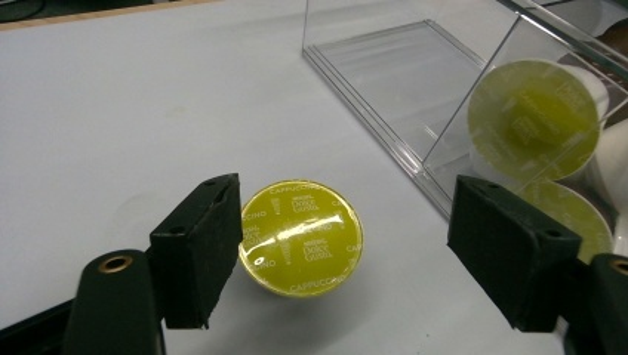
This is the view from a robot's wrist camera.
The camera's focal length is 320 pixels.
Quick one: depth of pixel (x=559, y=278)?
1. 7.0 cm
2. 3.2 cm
1
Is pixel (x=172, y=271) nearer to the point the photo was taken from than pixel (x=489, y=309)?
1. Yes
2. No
1
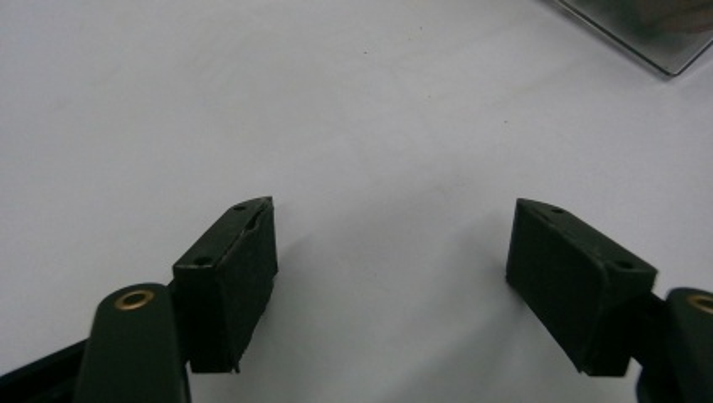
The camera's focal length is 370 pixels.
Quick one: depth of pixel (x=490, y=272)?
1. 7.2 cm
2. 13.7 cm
2
